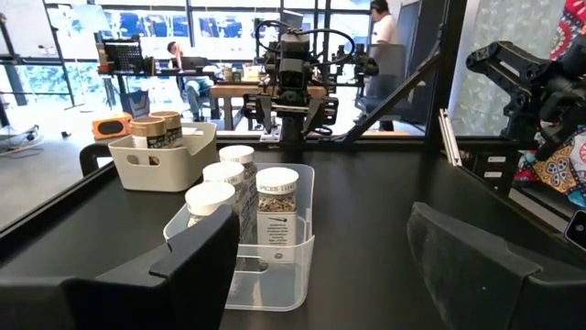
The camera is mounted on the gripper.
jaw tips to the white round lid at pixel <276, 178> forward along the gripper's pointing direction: 0.20 meters
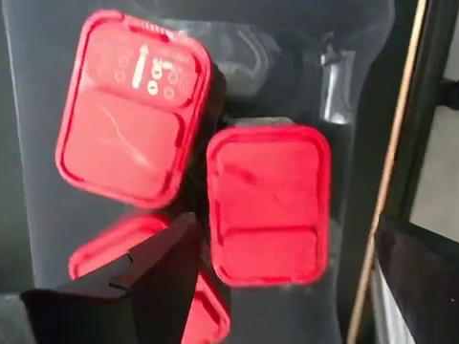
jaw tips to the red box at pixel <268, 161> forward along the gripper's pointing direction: 0.02 meters
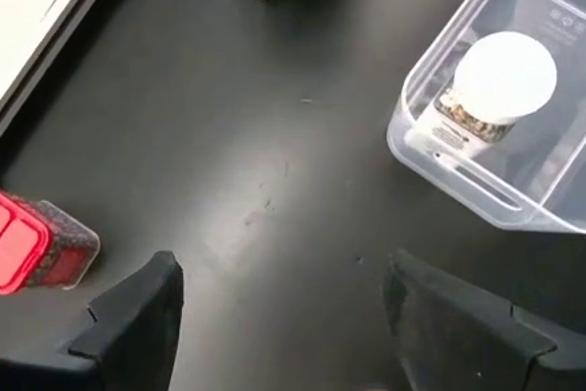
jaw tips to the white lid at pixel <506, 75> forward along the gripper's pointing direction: 0.13 meters
